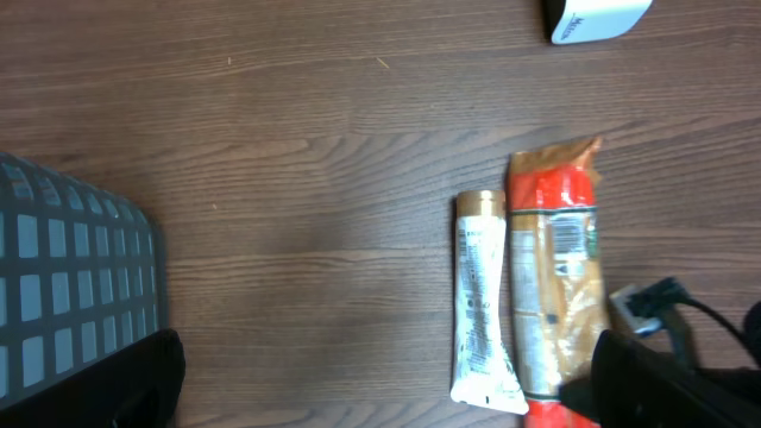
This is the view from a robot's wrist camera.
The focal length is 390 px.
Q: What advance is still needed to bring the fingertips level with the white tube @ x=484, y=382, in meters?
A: ~0.186 m
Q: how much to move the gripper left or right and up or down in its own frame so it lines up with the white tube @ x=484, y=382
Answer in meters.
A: 0.097 m right; 0.229 m down
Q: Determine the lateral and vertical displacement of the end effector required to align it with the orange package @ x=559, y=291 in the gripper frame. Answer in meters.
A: 0.165 m right; 0.149 m down
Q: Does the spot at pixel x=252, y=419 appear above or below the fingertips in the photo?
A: below
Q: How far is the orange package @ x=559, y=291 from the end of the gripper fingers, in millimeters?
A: ~312 mm
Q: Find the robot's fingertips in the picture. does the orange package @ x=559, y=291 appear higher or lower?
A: higher
